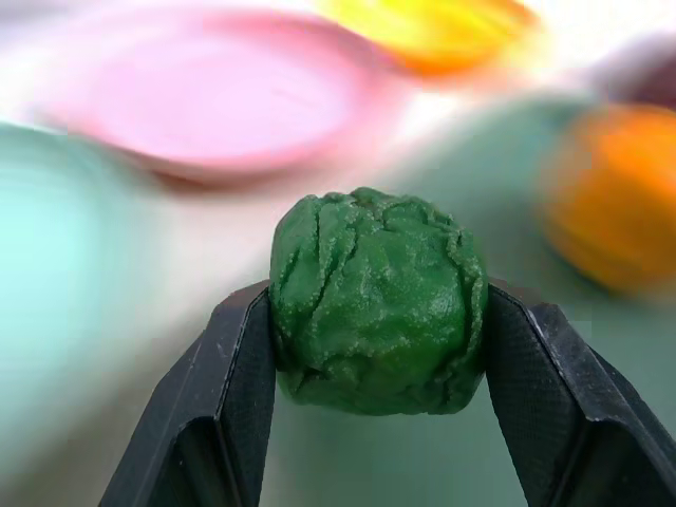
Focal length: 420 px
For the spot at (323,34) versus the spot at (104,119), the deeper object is the spot at (323,34).
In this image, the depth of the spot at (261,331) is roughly eight centimetres.
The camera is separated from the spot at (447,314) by eight centimetres.
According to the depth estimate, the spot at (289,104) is twenty-six centimetres from the camera.
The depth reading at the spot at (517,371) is eight centimetres.
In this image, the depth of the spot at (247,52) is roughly thirty centimetres.
